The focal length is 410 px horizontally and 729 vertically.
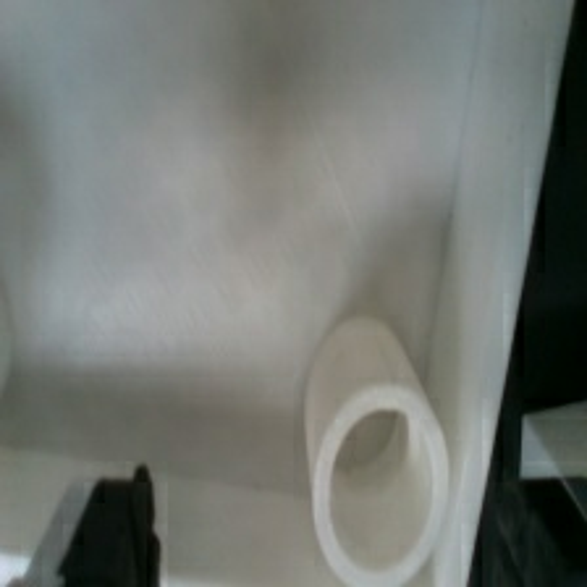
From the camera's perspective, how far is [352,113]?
0.350 feet

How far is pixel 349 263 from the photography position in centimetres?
11.3

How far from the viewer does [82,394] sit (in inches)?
4.50

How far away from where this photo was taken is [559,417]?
0.424ft

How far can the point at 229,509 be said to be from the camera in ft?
0.377

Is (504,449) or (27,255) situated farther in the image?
(504,449)

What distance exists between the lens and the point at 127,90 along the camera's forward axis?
101 millimetres

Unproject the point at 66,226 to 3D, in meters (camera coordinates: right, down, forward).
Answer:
(-0.059, -0.009, 0.106)

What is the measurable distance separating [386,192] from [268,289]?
0.115ft

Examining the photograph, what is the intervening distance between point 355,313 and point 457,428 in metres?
0.032

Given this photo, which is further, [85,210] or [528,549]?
[85,210]

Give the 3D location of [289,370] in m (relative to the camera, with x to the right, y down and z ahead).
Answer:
(-0.002, 0.013, 0.117)

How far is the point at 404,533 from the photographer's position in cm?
10.4

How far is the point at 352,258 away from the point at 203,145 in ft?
0.140

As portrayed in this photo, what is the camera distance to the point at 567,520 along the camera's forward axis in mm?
70

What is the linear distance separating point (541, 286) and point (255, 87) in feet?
0.297

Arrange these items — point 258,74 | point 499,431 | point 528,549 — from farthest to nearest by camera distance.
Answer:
point 499,431 → point 258,74 → point 528,549

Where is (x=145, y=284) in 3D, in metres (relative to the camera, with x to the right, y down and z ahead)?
(-0.041, -0.001, 0.110)

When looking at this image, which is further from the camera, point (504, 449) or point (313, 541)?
point (504, 449)

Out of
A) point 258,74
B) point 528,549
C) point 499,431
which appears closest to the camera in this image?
point 528,549

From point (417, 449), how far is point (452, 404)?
0.015m

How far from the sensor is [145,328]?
11.2 centimetres

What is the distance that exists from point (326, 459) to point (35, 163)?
0.271 ft
